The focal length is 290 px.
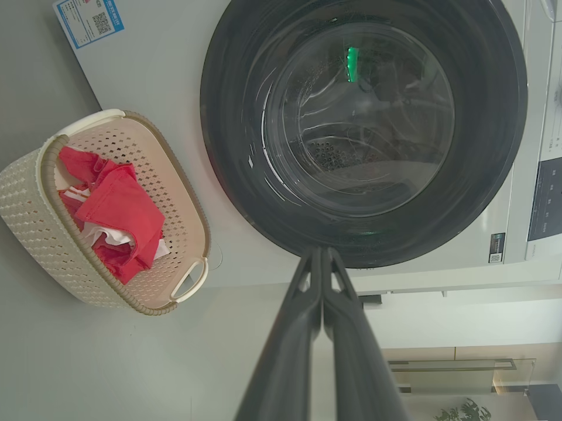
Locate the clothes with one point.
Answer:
(117, 205)

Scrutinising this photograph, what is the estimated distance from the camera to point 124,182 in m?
0.37

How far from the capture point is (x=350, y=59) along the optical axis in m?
0.37

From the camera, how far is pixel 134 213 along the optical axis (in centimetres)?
36.0

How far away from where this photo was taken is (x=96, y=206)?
1.070 feet

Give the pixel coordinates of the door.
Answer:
[222,88]

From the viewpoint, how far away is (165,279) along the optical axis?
0.42 metres

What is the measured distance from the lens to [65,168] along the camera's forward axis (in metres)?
0.34

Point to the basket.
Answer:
(23, 205)

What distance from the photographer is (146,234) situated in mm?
371

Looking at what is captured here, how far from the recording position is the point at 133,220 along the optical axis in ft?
1.17
